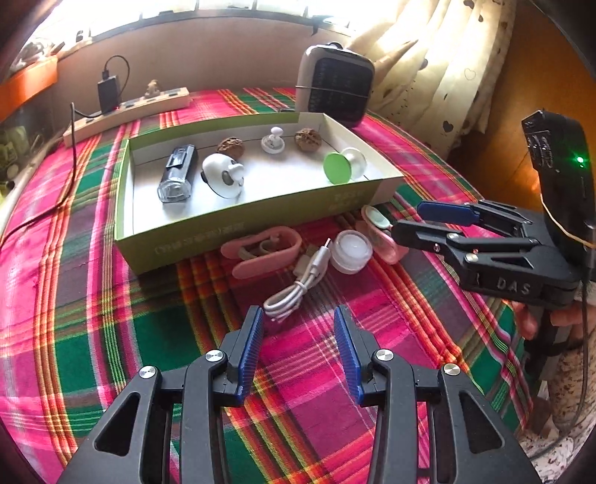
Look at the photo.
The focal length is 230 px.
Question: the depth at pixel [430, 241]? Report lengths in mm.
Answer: 129

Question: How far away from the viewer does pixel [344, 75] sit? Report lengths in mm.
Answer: 253

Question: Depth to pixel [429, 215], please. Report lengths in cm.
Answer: 18.5

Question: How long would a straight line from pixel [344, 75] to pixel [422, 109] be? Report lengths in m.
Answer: 0.553

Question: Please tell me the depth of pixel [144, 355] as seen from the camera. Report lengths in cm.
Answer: 9.9

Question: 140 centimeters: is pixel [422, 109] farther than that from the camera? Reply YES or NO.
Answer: NO

